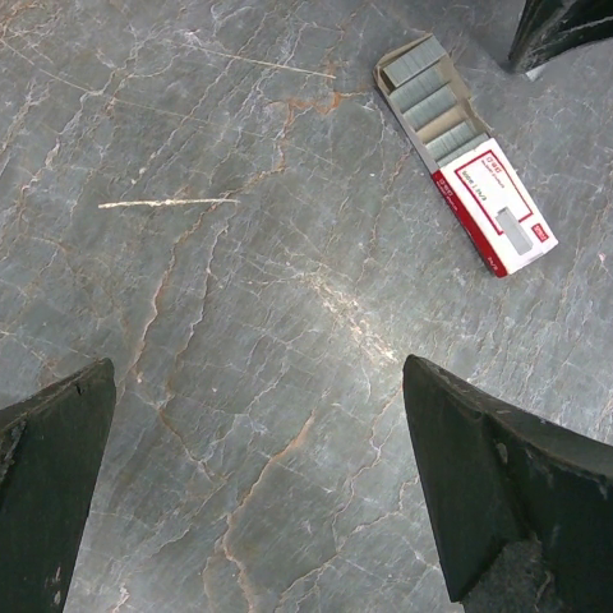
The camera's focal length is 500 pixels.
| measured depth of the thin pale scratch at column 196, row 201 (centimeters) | 26 |
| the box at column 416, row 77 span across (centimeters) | 4 |
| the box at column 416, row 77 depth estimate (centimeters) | 28 |
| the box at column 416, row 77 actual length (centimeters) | 14 |
